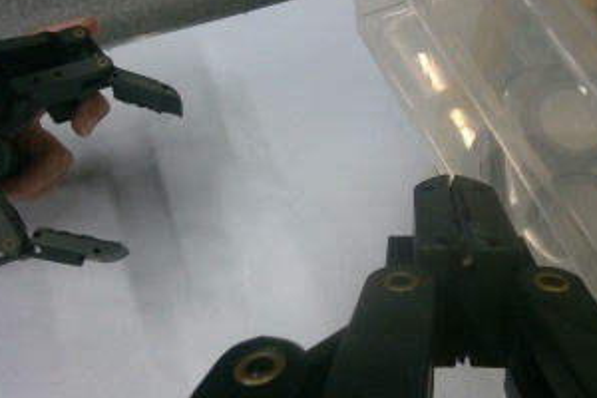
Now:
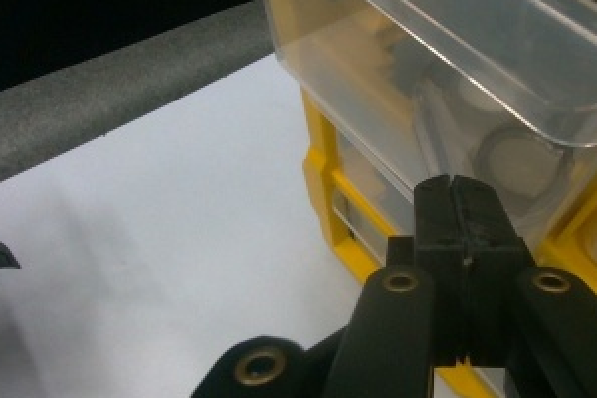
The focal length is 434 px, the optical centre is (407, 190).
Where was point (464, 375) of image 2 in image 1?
hidden
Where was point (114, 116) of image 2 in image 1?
out of view
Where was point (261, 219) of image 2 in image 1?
[375, 127]
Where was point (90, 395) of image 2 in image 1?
[209, 241]
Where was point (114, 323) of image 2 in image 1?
[234, 186]
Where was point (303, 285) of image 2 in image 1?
[403, 198]
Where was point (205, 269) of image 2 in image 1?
[318, 160]
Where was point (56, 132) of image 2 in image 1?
[172, 0]
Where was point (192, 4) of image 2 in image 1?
out of view
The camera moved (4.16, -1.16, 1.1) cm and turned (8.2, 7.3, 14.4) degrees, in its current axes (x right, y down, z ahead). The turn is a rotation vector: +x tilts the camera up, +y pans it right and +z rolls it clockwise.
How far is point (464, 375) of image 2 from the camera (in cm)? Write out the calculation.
Match in image 1: hidden, so can't triangulate
Depth by eye ≈ 28.4 cm
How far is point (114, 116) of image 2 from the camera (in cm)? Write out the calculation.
Match in image 1: out of view, so can't triangulate
Depth by eye ≈ 129.1 cm
